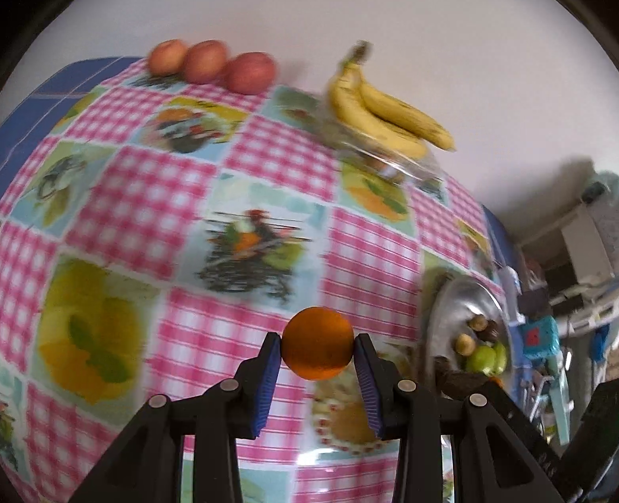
How much distance separates the camera from the spot at pixel (170, 213)?

18.9 centimetres

How much distance separates the camera from the spot at pixel (233, 347)?

16.7 centimetres

How much distance separates the camera from the spot at pixel (214, 185)?

21.6 centimetres

How much distance separates the camera from the spot at pixel (449, 302)?

27.2 centimetres

How much distance separates the camera from the spot at pixel (296, 192)?

24.8 centimetres

How much distance separates the camera from the spot at pixel (489, 243)?

42.3 centimetres

